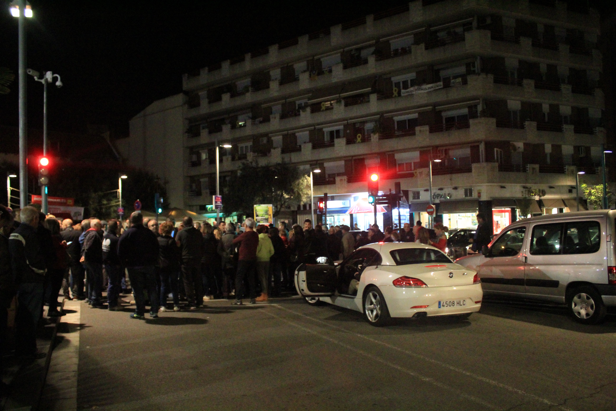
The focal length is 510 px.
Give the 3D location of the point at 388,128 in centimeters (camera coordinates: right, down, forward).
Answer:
(601, -577, 3791)

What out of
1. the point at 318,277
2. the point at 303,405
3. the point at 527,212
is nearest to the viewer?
the point at 303,405

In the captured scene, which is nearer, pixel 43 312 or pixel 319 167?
pixel 43 312

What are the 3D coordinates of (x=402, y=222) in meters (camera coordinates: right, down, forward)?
(7.20, 1.32, 38.84)

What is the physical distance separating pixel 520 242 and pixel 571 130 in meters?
31.8

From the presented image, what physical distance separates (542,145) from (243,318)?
33.2 m

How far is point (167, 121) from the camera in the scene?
53.3 m

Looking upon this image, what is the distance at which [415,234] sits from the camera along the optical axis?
13070 mm

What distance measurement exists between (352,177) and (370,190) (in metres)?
19.1

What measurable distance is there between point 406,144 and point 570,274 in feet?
94.6

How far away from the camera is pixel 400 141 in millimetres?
37000

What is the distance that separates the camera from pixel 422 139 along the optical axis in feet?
117

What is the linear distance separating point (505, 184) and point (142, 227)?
30.2m

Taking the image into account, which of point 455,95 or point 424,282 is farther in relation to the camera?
point 455,95

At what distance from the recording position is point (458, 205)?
34.9m

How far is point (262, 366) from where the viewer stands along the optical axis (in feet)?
20.1

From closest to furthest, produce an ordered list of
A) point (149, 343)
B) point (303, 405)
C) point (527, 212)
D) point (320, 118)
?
point (303, 405) → point (149, 343) → point (527, 212) → point (320, 118)

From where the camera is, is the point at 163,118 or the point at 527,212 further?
the point at 163,118

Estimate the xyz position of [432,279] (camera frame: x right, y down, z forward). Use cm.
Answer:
(199, 119, 812)

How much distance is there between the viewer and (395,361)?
6.21 m

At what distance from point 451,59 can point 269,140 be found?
1744 centimetres

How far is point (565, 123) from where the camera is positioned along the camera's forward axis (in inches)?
1486

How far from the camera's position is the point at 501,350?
6.77 metres
